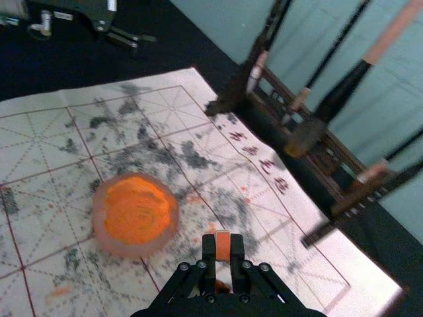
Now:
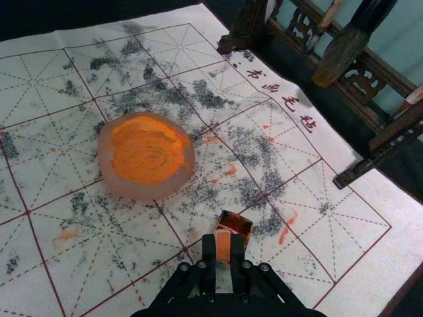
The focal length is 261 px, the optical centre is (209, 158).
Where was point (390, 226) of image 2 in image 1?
[349, 285]
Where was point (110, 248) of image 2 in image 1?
[98, 305]
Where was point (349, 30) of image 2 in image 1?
[313, 118]
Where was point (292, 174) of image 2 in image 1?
[265, 234]
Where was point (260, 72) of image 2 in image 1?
[242, 134]
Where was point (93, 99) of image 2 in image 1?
[90, 157]
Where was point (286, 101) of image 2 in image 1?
[263, 164]
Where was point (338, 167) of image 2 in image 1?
[305, 227]
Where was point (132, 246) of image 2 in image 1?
[118, 302]
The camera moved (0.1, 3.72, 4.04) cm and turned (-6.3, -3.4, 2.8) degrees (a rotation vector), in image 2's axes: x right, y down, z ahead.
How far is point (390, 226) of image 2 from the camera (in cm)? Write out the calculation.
Same point in image 1: (349, 285)
Lens distortion: small
Without the rotation = (349, 285) rotated by (6.3, 3.4, -2.8) degrees = (368, 248)
Disparity in x = 368 − 390 = -22 px
Pixels from centre = 368 − 209 = 159 px
Depth = (focal length × move right − pixels from centre × move ahead) ÷ disparity = (261 × 0.1 − 159 × 4.04) ÷ (-22) = (26.1 − 642.36) ÷ (-22) = -616.26 ÷ (-22) = 28.0 cm
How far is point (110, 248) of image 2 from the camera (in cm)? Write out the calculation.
Same point in image 1: (98, 305)
Lens distortion: small
Without the rotation = (98, 305) rotated by (6.3, 3.4, -2.8) degrees = (127, 271)
Disparity in y = 271 − 248 = 23 px
Pixels from centre = 271 − 158 = 113 px
Depth = (focal length × move down − pixels from centre × move ahead) ÷ disparity = (261 × 3.72 − 113 × 4.04) ÷ 23 = (970.92 − 456.52) ÷ 23 = 514.4 ÷ 23 = 22.4 cm
